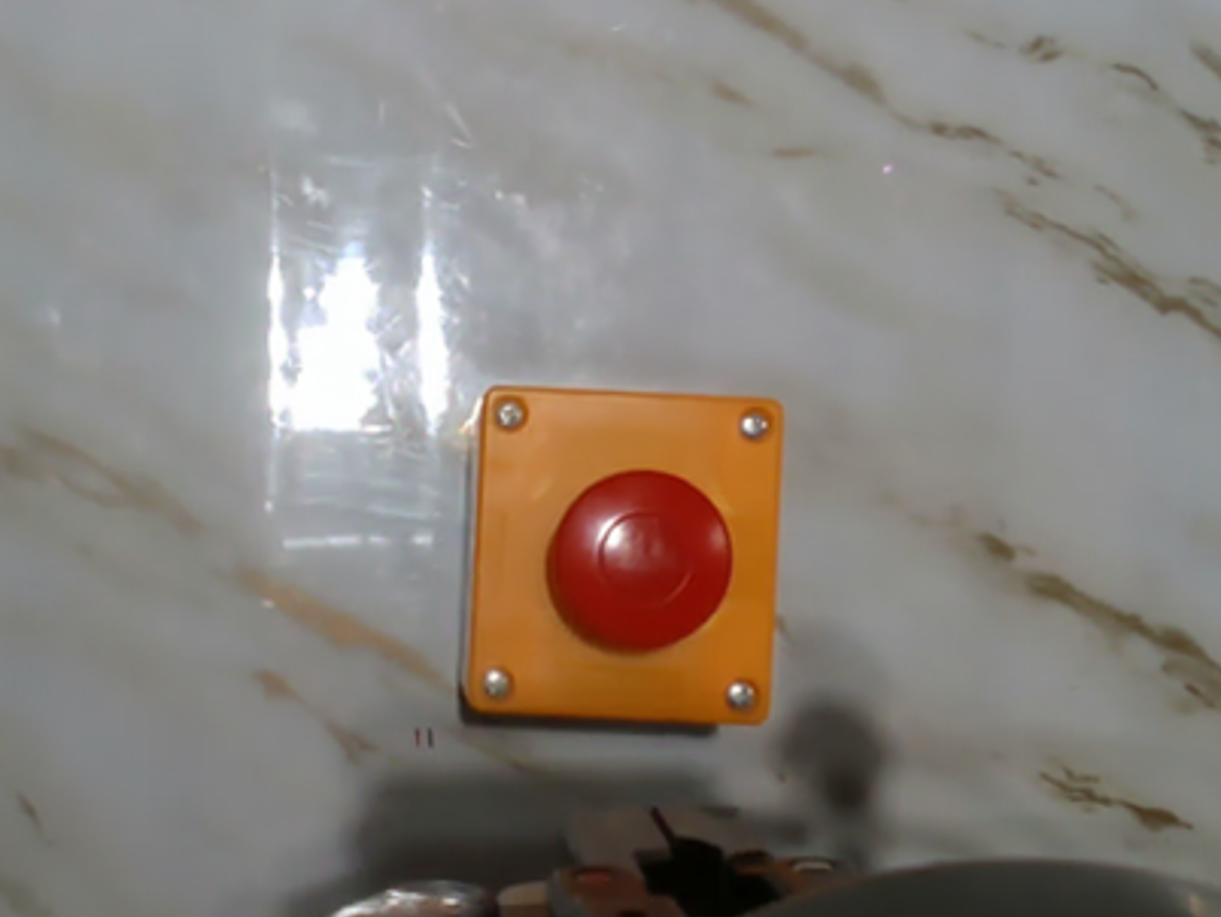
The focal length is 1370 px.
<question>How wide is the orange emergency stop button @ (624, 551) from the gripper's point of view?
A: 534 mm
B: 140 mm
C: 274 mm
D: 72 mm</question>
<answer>D</answer>
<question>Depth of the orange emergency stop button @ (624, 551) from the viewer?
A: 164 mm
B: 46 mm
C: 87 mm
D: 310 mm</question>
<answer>D</answer>
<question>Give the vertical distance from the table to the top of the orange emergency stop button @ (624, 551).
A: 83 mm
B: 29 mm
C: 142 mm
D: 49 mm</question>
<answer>A</answer>
